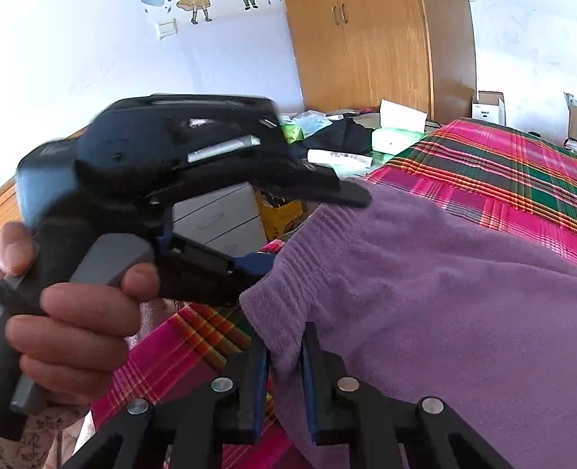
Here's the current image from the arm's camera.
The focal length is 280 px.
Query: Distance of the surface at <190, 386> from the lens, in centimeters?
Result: Roughly 13.5 centimeters.
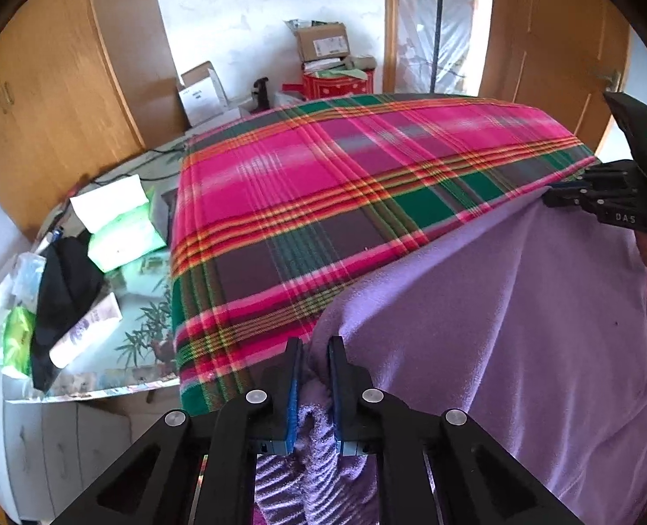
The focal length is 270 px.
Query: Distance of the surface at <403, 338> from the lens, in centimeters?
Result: Roughly 12.5 centimeters.
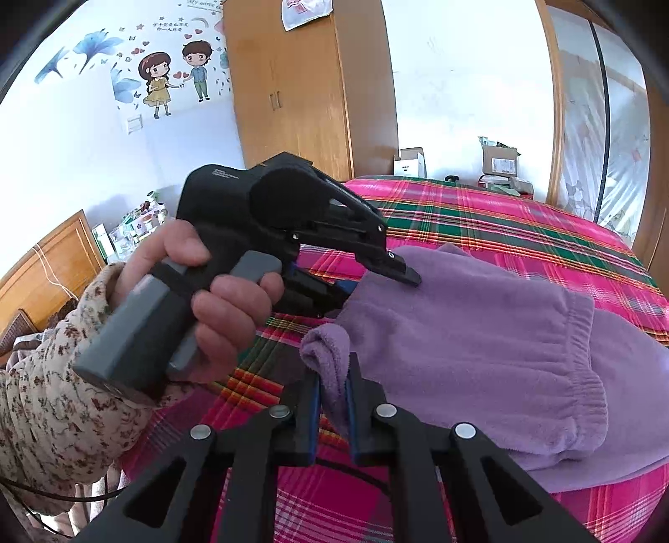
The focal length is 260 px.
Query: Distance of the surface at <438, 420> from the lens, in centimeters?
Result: Roughly 11.7 centimeters.
